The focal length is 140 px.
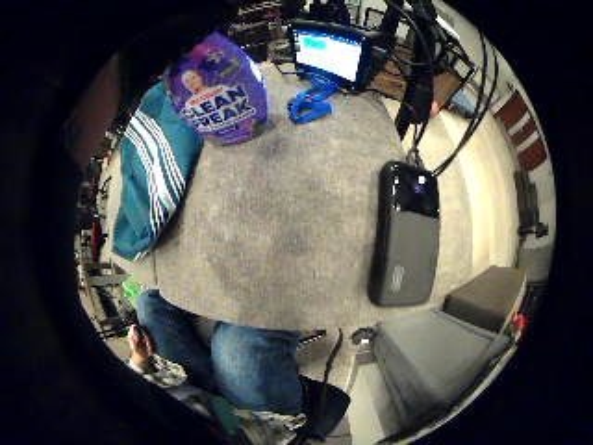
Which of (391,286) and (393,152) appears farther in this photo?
(393,152)

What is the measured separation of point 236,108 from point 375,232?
7.74 inches

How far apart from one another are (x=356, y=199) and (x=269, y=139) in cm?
13.1

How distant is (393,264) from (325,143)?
152 millimetres

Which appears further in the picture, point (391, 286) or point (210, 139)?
point (210, 139)

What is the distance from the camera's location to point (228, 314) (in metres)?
0.135

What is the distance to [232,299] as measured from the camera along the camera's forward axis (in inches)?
5.42

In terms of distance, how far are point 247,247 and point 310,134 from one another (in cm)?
15.7

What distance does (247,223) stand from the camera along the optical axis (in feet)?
0.495

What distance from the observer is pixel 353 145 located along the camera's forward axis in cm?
15.6

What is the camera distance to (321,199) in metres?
0.149

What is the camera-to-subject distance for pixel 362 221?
142 mm

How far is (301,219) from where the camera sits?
14.7 cm

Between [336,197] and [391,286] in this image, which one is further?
[336,197]

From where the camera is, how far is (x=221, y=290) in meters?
0.140

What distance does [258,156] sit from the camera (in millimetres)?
164

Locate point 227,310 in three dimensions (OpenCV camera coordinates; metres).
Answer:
(-0.090, 0.117, 0.135)

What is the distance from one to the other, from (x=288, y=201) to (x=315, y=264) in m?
0.073

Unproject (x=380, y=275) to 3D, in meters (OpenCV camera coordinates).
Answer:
(0.074, 0.056, 0.112)

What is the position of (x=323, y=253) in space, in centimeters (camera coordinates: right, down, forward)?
(2.3, 4.0, 14.0)

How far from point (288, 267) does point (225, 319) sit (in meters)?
0.111
